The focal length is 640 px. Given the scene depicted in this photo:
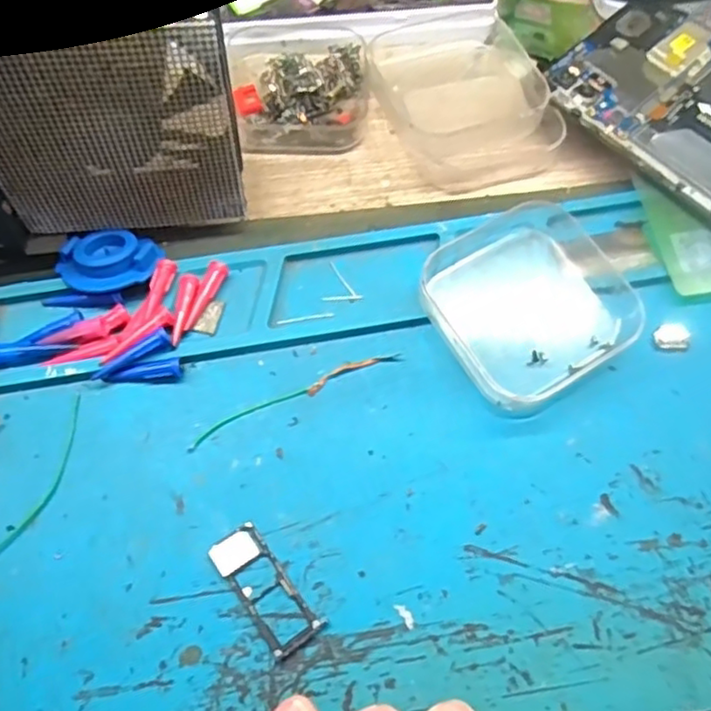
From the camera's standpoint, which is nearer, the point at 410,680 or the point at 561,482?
the point at 410,680

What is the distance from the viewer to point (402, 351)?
227 millimetres

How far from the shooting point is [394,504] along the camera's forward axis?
20.2 centimetres

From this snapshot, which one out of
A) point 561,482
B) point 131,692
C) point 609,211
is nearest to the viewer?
point 131,692

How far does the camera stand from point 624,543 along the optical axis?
197mm

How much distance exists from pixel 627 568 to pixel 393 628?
0.073m

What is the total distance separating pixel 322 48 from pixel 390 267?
0.116m

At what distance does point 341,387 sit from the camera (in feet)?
0.720

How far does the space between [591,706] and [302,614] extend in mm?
84

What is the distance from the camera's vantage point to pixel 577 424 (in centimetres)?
21.6

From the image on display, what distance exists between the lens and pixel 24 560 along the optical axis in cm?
19.1

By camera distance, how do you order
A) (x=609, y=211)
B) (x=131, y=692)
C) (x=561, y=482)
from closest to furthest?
(x=131, y=692) → (x=561, y=482) → (x=609, y=211)

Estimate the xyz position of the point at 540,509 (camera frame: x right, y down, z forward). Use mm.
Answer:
(58, 48, 202)

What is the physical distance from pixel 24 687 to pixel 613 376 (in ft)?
0.671

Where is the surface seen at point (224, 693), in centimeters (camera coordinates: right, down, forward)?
(-3.6, 9.3, 17.8)

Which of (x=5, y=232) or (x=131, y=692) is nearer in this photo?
(x=131, y=692)

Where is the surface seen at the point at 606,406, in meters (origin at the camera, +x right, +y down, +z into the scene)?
(0.085, 0.017, 0.219)

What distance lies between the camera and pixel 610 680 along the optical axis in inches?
7.11

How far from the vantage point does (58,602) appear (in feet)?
0.611

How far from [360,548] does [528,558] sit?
2.02 inches

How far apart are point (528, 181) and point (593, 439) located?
11.4 centimetres

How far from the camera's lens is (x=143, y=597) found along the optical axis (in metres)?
0.188
